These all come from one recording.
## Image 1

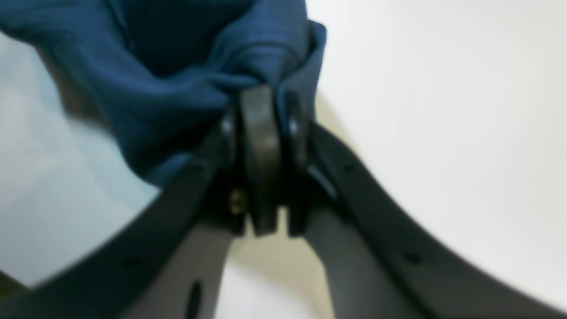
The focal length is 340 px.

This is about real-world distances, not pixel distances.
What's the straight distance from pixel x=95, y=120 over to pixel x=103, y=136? roughly 1.1cm
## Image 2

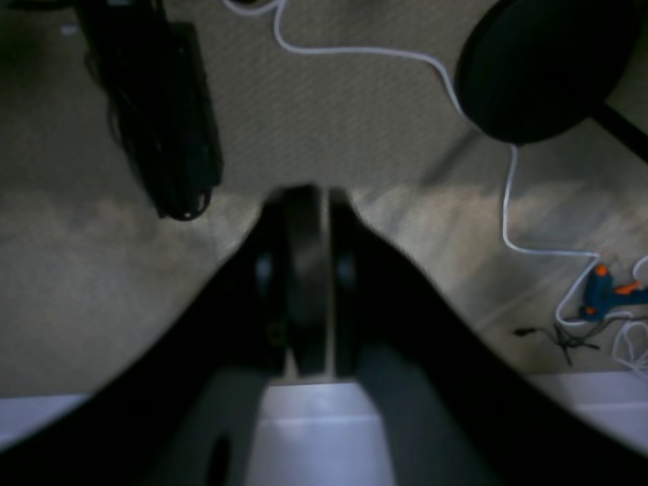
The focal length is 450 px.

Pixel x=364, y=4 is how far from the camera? roughly 27.6cm
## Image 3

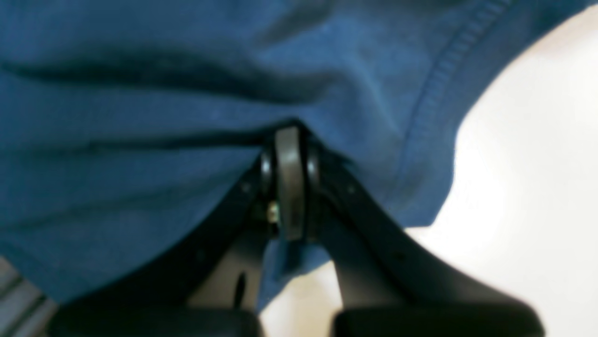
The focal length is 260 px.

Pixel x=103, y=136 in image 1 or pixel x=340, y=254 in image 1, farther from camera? pixel x=103, y=136 in image 1
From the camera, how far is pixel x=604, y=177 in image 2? roughly 38.1cm
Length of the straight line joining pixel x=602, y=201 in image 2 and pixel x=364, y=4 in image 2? roughly 27.5cm
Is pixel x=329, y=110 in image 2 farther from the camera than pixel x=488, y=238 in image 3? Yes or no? yes
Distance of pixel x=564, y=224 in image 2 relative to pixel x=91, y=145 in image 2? roughly 39.7cm
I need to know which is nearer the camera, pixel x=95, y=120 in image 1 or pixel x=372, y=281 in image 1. pixel x=372, y=281 in image 1
